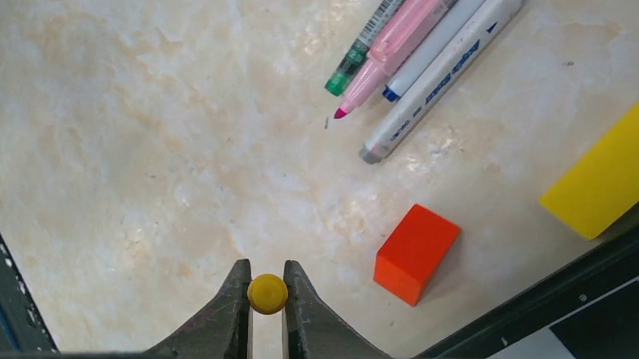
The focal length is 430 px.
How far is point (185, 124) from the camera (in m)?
0.29
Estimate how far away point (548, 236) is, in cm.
18.6
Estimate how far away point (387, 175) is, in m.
0.22
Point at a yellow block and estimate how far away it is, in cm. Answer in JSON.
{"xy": [622, 169], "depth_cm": 15.9}
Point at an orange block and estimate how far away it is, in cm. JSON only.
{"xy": [415, 252], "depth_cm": 20.2}
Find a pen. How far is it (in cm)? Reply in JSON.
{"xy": [267, 294], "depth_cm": 11.0}
